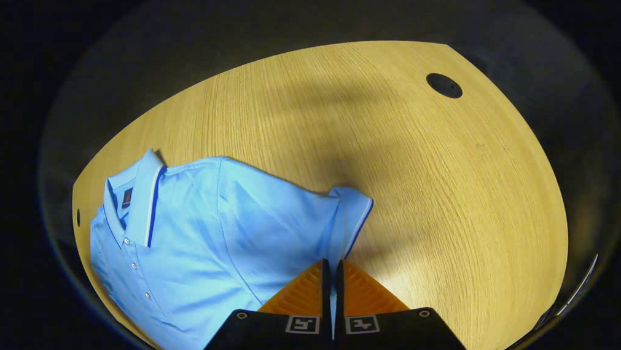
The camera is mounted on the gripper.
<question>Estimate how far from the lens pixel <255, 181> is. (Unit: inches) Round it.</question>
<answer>6 inches.</answer>
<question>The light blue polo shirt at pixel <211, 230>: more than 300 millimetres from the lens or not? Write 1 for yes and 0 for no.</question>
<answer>0</answer>
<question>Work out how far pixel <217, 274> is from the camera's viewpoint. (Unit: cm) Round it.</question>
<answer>14 centimetres.</answer>
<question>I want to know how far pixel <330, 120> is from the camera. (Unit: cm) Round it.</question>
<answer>18 centimetres.</answer>
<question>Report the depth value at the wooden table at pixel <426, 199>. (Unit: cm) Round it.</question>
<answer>14 centimetres.</answer>
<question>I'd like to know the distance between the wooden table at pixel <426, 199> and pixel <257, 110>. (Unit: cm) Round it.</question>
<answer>19 centimetres.</answer>
